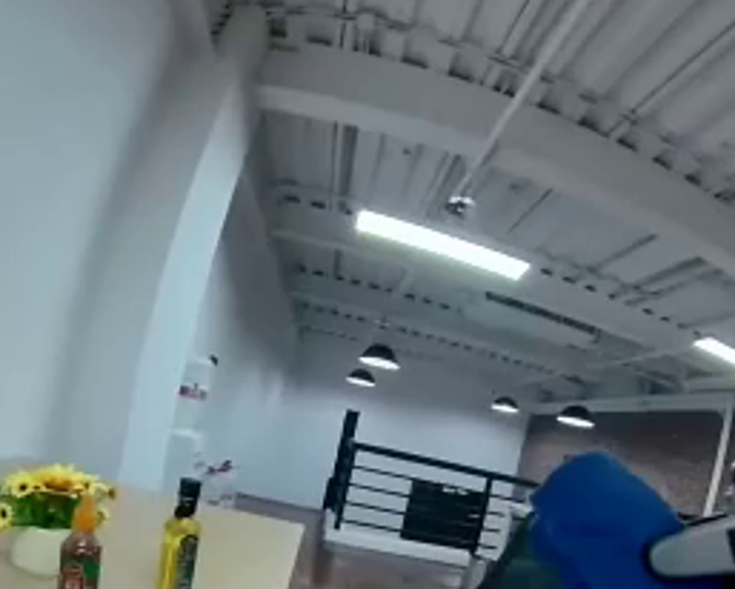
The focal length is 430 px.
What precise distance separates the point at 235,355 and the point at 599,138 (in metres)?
3.304

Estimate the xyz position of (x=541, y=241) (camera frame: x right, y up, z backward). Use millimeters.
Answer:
(1471, 498, -3672)

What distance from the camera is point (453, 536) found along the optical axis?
3995mm

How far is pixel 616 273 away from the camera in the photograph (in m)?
3.734

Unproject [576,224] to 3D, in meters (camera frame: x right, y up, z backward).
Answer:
(1.591, 0.602, -3.281)

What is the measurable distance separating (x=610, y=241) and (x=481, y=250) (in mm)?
1299

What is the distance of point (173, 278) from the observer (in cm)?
178.9

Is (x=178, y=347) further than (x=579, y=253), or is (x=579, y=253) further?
(x=579, y=253)

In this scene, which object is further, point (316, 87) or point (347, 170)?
point (347, 170)

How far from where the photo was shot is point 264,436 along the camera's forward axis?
4.610 meters

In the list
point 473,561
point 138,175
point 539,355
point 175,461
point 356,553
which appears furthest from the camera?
point 539,355

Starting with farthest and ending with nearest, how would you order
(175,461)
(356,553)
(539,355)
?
(539,355) > (356,553) > (175,461)

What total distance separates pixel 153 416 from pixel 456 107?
2.116 meters

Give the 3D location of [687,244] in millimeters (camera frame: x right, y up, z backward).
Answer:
(1916, 415, -2373)

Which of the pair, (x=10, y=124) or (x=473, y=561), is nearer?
(x=10, y=124)

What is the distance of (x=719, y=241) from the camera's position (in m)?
2.275

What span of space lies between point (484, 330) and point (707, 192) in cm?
295.0

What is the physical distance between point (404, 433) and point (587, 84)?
3.806 meters

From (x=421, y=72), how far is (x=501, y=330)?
3377mm

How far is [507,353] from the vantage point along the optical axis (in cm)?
492.8

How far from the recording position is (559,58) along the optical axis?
2.028m

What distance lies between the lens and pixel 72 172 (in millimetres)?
1341

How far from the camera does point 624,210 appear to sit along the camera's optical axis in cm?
234.8
